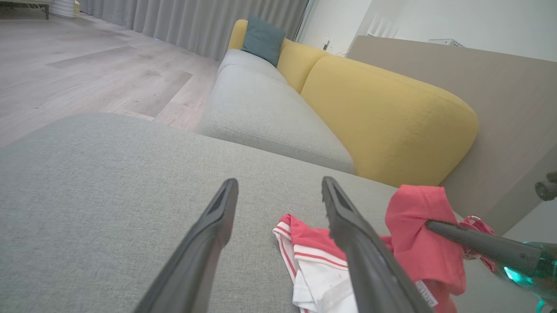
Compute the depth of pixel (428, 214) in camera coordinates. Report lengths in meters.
About 0.196 m.
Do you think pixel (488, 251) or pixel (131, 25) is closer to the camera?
Pixel (488, 251).
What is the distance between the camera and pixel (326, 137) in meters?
Somewhere near 0.819 m.
